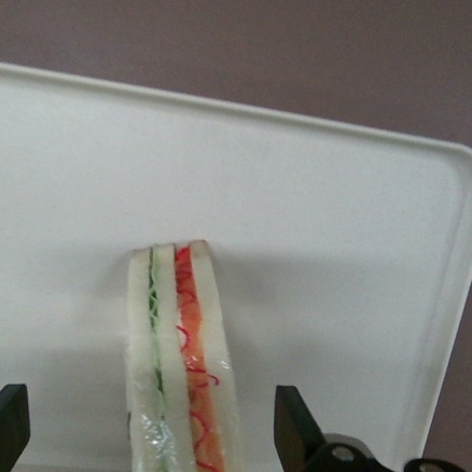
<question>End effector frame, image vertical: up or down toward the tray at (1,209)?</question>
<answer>up</answer>
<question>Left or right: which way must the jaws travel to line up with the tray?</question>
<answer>left</answer>
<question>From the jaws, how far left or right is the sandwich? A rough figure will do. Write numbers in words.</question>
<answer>right by one centimetre</answer>
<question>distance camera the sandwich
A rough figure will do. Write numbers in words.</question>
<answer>eighteen centimetres</answer>
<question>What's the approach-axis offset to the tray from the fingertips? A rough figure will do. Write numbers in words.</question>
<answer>nine centimetres</answer>
